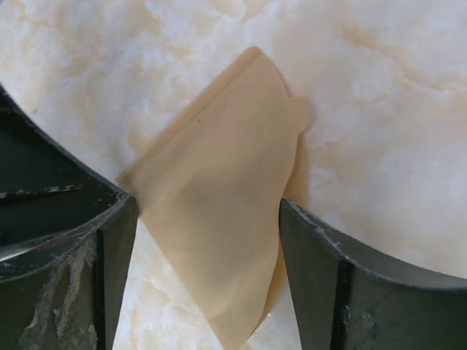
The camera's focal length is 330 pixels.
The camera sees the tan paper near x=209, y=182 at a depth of 7.1 in.
